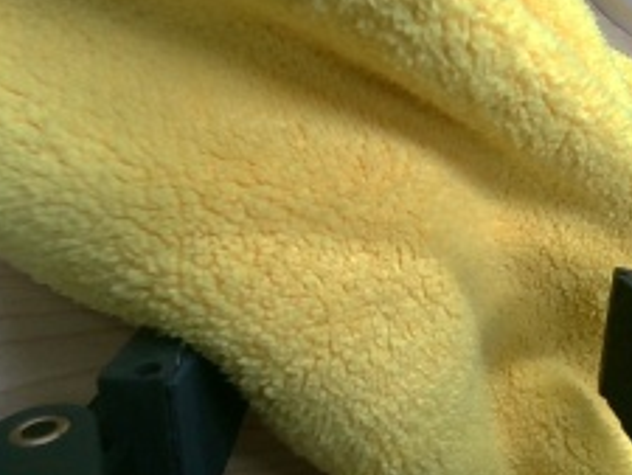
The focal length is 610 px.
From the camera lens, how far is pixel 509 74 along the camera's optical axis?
8.0 centimetres

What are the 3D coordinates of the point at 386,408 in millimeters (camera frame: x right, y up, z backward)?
(10, -23, -81)

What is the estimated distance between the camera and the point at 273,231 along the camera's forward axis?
0.265 feet

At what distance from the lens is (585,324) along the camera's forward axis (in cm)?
9.6

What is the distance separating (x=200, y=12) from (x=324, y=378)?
0.161 feet

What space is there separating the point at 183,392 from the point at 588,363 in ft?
0.217

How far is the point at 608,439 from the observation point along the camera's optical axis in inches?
3.49

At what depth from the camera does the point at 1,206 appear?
7.6 cm

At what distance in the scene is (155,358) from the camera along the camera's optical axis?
0.239ft

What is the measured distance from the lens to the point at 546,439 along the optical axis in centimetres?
9.1

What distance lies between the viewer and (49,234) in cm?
7.7

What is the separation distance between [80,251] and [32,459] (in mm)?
27

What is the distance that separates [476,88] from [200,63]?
0.118ft

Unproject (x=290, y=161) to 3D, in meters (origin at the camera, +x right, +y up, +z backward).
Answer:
(-0.003, 0.010, -0.081)

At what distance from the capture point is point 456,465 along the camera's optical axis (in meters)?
0.084

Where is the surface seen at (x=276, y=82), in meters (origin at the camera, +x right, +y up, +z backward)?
(-0.005, 0.020, -0.082)
